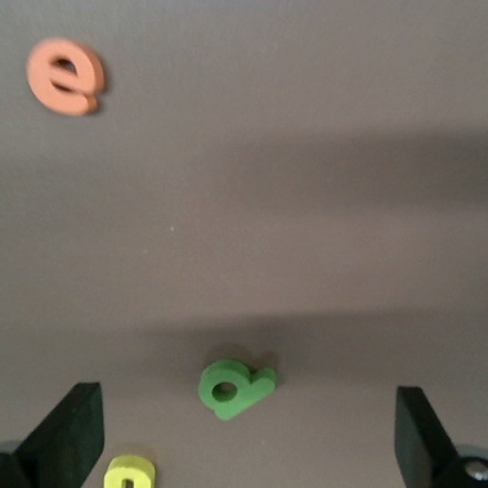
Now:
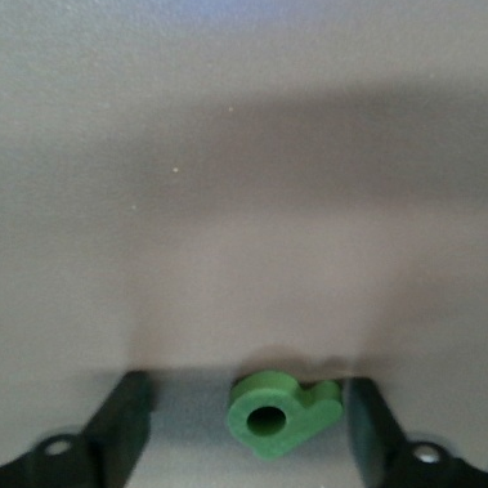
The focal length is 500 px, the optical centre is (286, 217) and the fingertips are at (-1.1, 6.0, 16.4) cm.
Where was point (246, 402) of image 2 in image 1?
[211, 379]
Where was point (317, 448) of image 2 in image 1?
[258, 411]
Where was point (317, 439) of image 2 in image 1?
[258, 405]
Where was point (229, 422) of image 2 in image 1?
[200, 392]
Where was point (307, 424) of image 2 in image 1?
[251, 394]
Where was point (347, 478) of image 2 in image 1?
[279, 435]
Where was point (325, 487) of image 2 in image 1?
[265, 442]
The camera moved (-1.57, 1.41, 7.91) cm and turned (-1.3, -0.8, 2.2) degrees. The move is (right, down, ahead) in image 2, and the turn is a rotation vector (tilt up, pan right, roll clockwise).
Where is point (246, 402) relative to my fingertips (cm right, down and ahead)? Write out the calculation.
In image 1: (211, 379)
Lens distortion: small
With the camera's turn undone = (211, 379) rotated by (1.3, 0.8, -2.2) degrees = (225, 369)
Parallax in y = 369 − 402 = -33 px
Pixels from centre = 369 − 217 = 152 px
Depth = (focal length × move down − pixels from centre × move ahead) / parallax = (500 × 1.41 − 152 × 7.91) / (-33) = (705 − 1202.32) / (-33) = -497.32 / (-33) = 15.1 cm
Right of the camera = (x − centre x) × depth / focal length = (246 − 286) × 15.1 / 500 = -1.2 cm
Down from the camera = (y − centre y) × depth / focal length = (402 − 217) × 15.1 / 500 = 5.6 cm
Offset = (right, down, depth) − fingertips = (-1.2, 5.6, 15.1) − (-1.1, 6.0, 16.4) = (-0.1, -0.4, -1.3) cm
Between the fingers? yes
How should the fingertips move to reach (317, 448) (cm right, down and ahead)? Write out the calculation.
In image 1: (258, 411)
Lens distortion: small
With the camera's turn undone = (258, 411) rotated by (1.3, 0.8, -2.2) degrees = (272, 399)
Parallax in y = 399 − 448 = -49 px
Pixels from centre = 399 − 217 = 182 px
Depth = (focal length × move down − pixels from centre × move ahead) / parallax = (500 × 1.41 − 182 × 7.91) / (-49) = (705 − 1439.62) / (-49) = -734.62 / (-49) = 15.0 cm
Right of the camera = (x − centre x) × depth / focal length = (317 − 286) × 15.0 / 500 = 0.9 cm
Down from the camera = (y − centre y) × depth / focal length = (448 − 217) × 15.0 / 500 = 6.9 cm
Offset = (right, down, depth) − fingertips = (0.9, 6.9, 15.0) − (-1.1, 6.0, 16.4) = (2.0, 0.9, -1.4) cm
Between the fingers? yes
